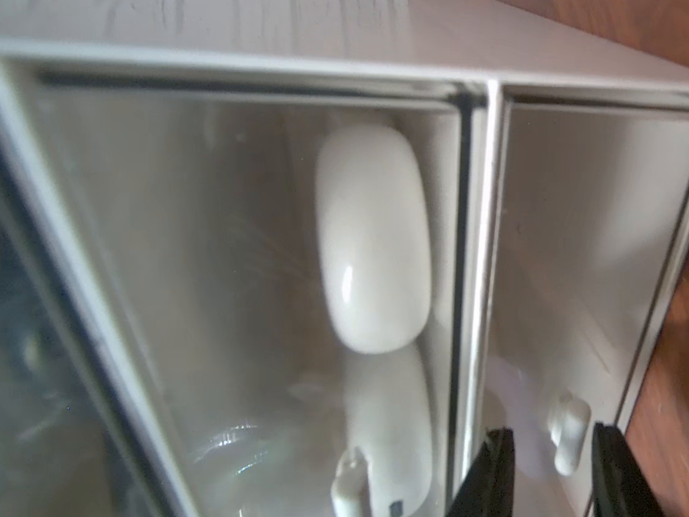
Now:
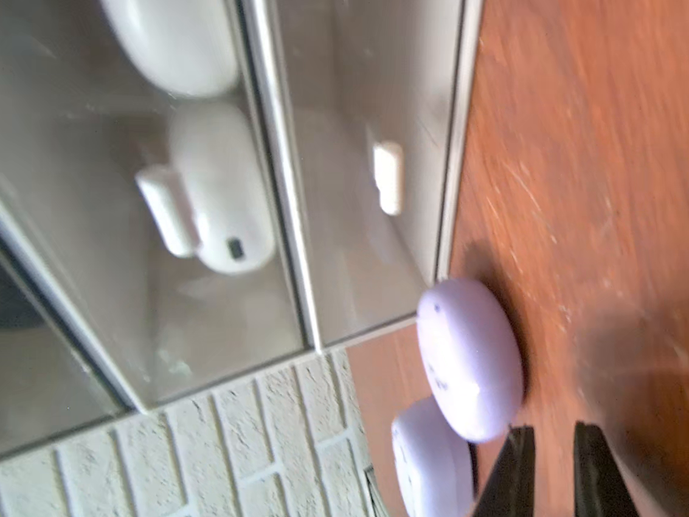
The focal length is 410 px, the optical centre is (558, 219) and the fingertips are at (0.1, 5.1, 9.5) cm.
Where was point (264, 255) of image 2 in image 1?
[420, 501]
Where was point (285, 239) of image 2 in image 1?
[449, 481]
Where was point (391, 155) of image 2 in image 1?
[572, 418]
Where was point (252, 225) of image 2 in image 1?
[414, 477]
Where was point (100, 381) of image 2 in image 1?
out of view
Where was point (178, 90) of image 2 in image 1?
[371, 350]
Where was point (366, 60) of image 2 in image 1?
[548, 305]
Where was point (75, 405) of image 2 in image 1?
out of view
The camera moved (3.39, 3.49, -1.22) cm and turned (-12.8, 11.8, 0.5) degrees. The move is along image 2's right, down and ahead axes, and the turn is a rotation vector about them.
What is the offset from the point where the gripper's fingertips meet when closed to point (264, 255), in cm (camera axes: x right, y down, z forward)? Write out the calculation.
Match in image 1: (420, 501)
Lens distortion: small, but non-square pixels can throw off triangulation
Depth by eye: about 11.8 cm
Right of the camera = (x - centre x) * depth / focal length = (264 - 558) * 11.8 / 410 = -8.5 cm
Down from the camera = (y - centre y) * depth / focal length = (255 - 219) * 11.8 / 410 = 1.0 cm
From the fingertips = (right, down, depth) - fingertips = (-8.5, 1.0, 11.8) - (0.1, 5.1, 9.5) = (-8.6, -4.1, 2.3) cm
Between the fingers? no
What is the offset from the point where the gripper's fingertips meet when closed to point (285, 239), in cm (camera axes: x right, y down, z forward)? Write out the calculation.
Match in image 1: (449, 481)
Lens distortion: small, but non-square pixels can throw off triangulation
Depth by eye: about 12.1 cm
Right of the camera = (x - centre x) * depth / focal length = (285 - 558) * 12.1 / 410 = -8.1 cm
Down from the camera = (y - centre y) * depth / focal length = (239 - 219) * 12.1 / 410 = 0.6 cm
From the fingertips = (right, down, depth) - fingertips = (-8.1, 0.6, 12.1) - (0.1, 5.1, 9.5) = (-8.2, -4.5, 2.6) cm
Between the fingers? no
